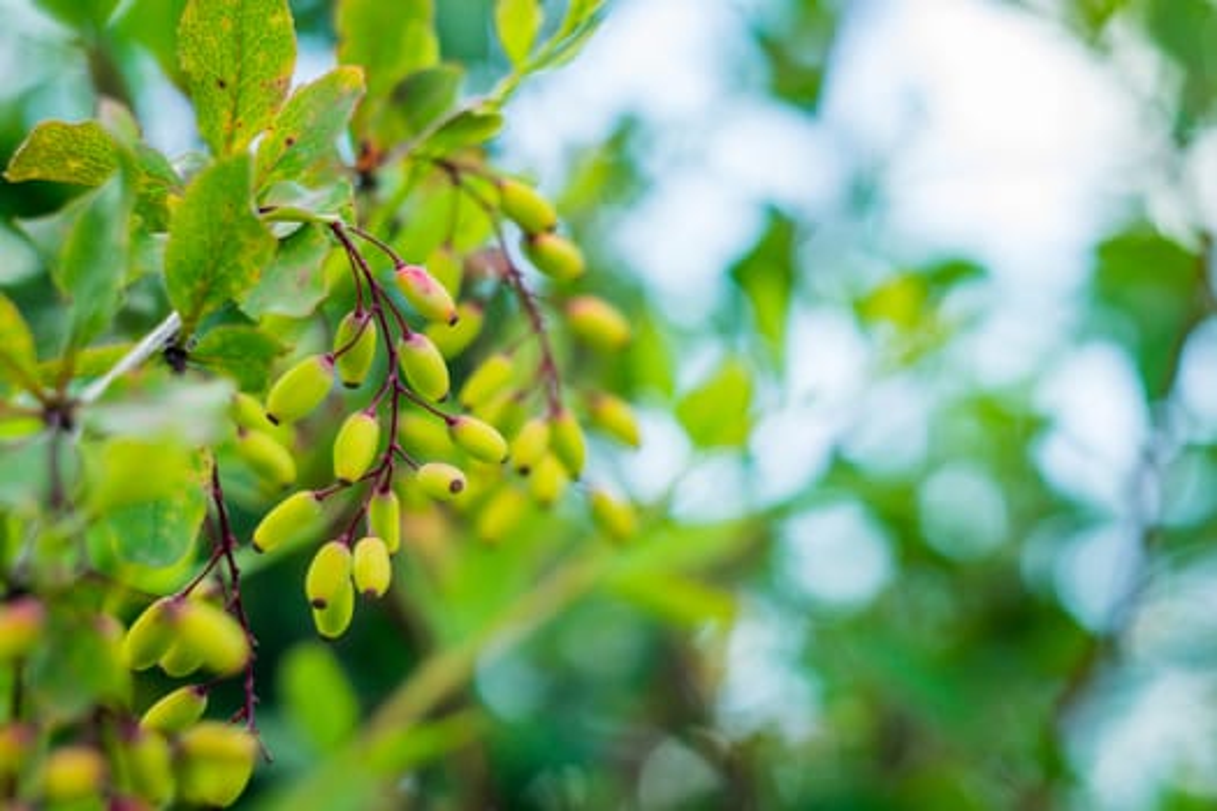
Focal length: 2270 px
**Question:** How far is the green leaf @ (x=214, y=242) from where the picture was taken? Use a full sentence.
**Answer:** The distance between the lens and the green leaf @ (x=214, y=242) is 27.5 centimeters.

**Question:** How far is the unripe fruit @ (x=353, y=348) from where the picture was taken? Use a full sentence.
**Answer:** The distance between the lens and the unripe fruit @ (x=353, y=348) is 30.2 centimeters.

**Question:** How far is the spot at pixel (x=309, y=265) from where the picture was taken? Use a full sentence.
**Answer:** The distance between the lens and the spot at pixel (x=309, y=265) is 28.9 centimeters.

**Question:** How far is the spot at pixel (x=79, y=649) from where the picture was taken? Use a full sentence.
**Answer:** The distance between the lens and the spot at pixel (x=79, y=649) is 24.0 centimeters.

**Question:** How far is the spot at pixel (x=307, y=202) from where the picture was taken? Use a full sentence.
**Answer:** The distance between the lens and the spot at pixel (x=307, y=202) is 28.8 centimeters.

